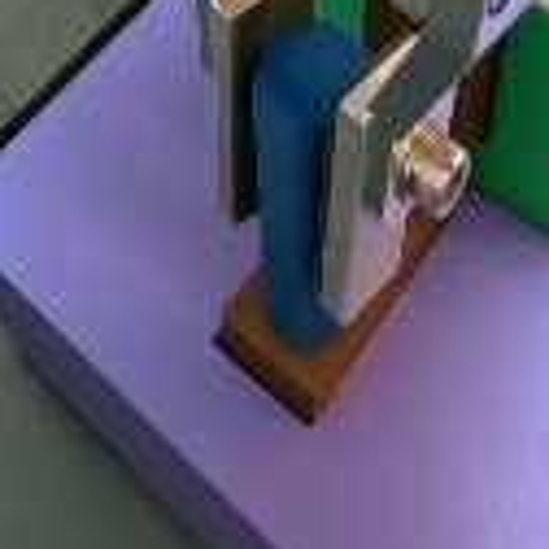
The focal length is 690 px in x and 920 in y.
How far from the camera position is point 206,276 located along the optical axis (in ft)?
0.64

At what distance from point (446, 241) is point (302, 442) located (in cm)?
6.1

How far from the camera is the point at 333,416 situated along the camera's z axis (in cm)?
16.8

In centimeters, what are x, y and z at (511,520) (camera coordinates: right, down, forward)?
(5.3, 4.1, 15.0)

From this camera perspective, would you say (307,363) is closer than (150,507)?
Yes

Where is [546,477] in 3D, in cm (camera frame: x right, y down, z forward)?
(6.2, 3.5, 15.4)

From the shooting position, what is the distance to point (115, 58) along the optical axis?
24.7cm

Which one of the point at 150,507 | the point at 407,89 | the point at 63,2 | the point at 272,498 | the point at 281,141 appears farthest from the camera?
the point at 63,2

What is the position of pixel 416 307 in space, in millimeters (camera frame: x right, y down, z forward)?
(37, 7, 181)

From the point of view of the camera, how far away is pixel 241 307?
0.577 feet

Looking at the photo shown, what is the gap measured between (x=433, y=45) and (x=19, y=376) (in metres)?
0.20

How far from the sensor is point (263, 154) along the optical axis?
0.459 ft

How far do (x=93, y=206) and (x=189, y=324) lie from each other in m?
0.05

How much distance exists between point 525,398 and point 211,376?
78 millimetres

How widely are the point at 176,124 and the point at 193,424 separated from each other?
0.09 metres

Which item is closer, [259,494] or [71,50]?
[259,494]

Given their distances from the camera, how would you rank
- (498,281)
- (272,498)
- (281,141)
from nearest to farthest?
1. (281,141)
2. (272,498)
3. (498,281)

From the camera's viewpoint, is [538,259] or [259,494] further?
[538,259]

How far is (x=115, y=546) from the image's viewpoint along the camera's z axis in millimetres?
213

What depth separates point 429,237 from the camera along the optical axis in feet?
0.61

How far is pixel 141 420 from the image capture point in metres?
0.18

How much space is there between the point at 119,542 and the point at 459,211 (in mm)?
130

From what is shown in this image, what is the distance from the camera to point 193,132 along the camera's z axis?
0.22 m
